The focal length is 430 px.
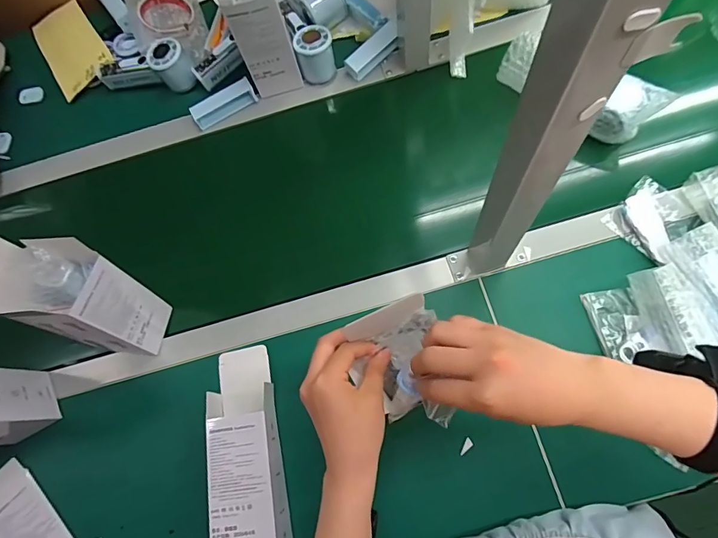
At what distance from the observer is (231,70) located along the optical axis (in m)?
0.708

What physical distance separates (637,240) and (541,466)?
1.011 ft

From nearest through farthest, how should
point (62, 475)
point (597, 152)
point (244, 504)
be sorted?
point (244, 504)
point (62, 475)
point (597, 152)

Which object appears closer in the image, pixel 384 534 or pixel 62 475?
pixel 384 534

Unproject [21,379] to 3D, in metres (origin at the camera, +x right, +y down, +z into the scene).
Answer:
(-0.424, 0.140, 0.541)

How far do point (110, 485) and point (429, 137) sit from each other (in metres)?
0.786

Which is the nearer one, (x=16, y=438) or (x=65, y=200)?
(x=16, y=438)

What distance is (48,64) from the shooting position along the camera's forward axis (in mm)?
760

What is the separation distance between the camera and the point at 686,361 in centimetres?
31.6

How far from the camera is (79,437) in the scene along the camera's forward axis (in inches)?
22.42

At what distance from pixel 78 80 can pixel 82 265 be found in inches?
17.18

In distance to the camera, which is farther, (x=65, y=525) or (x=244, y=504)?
(x=65, y=525)

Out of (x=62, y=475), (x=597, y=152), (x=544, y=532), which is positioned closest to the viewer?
(x=544, y=532)

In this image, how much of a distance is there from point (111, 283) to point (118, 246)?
0.492m

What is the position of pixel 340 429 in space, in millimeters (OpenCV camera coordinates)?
(-14, 123, 325)

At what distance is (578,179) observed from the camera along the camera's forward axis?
2.004 feet

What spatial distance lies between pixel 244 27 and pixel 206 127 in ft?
0.554

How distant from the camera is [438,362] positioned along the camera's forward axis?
0.960 ft

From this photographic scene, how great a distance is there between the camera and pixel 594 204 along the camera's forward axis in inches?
23.33

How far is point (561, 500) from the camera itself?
47.8 centimetres

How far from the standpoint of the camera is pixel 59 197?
0.809 m

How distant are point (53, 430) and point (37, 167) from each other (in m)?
0.438

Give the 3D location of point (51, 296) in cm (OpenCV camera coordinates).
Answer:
(-32.1, 3.0, 45.3)
